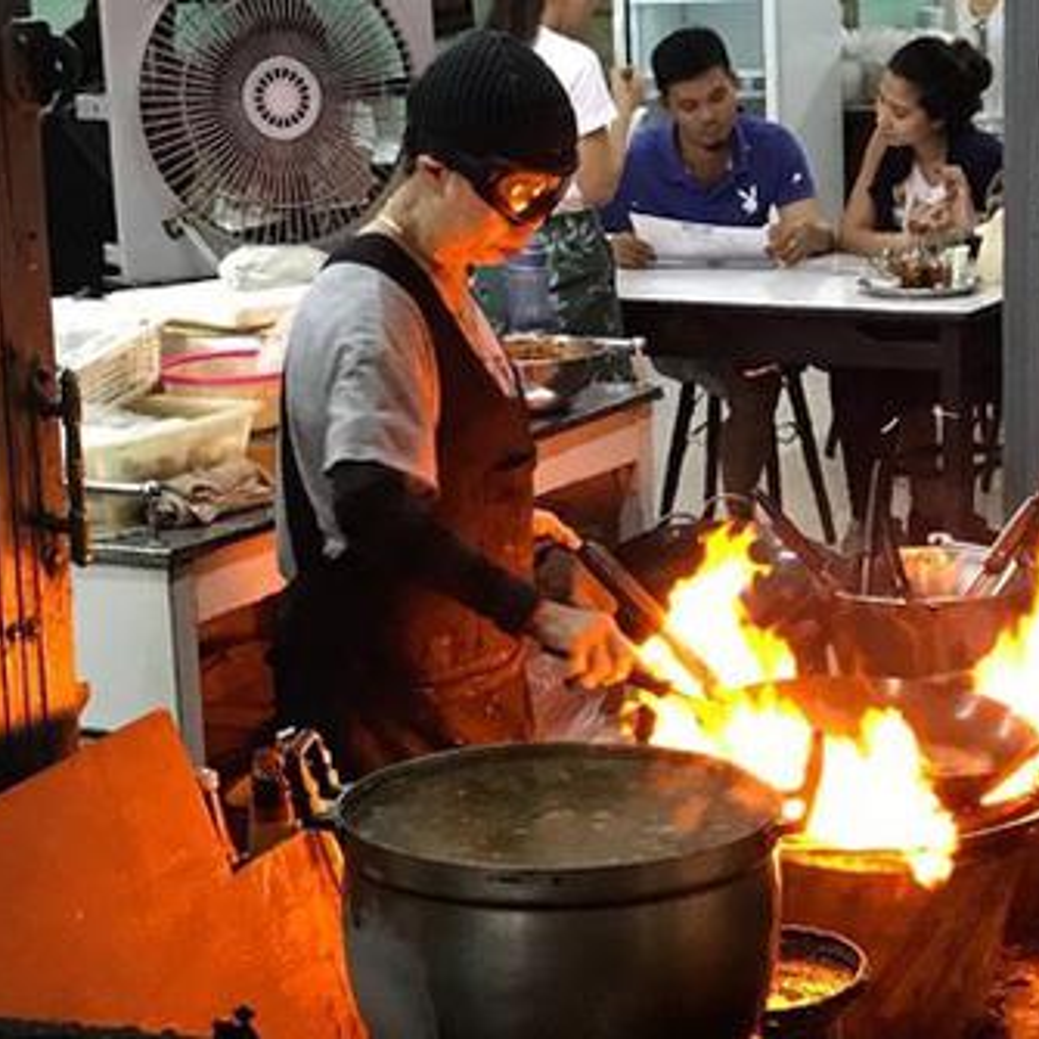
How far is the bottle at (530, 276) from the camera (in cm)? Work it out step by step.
Edge pixels: (539, 233), (539, 332)
Actual size ≈ 27.1 cm
Apparent size = 332 − 233 = 99 px
Focal length ≈ 2290 px
Distance from the camera = focal length × actual size ÷ apparent size = 2290 × 27.1 ÷ 99 = 626.9 cm
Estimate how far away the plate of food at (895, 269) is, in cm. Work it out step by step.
Edge pixels: (857, 284), (976, 268)
Actual size ≈ 35.2 cm
Apparent size = √((976 − 857)² + (284 − 268)²) = 120 px
Distance from the camera = focal length × actual size ÷ apparent size = 2290 × 35.2 ÷ 120 = 671.7 cm
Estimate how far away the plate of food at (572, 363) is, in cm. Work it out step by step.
Edge pixels: (505, 347), (641, 355)
Actual size ≈ 31.6 cm
Apparent size = √((641 − 505)² + (355 − 347)²) = 136 px
Distance from the camera = focal length × actual size ÷ apparent size = 2290 × 31.6 ÷ 136 = 532.1 cm
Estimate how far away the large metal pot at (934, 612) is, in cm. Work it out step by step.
Edge pixels: (837, 601), (1026, 601)
Actual size ≈ 25.1 cm
Apparent size = 1026 − 837 = 189 px
Distance from the camera = focal length × actual size ÷ apparent size = 2290 × 25.1 ÷ 189 = 304.1 cm
